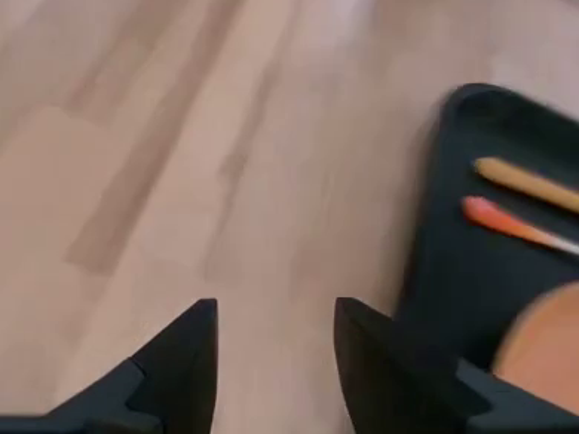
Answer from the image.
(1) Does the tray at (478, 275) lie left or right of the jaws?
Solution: Right.
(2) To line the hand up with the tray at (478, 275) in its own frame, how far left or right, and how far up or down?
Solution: Right by 0.15 m, down by 0.08 m.
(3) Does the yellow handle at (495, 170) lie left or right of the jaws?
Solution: Right.
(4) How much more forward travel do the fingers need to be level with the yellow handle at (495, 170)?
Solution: ~0.25 m.
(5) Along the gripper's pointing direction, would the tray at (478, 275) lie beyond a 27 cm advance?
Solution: No.
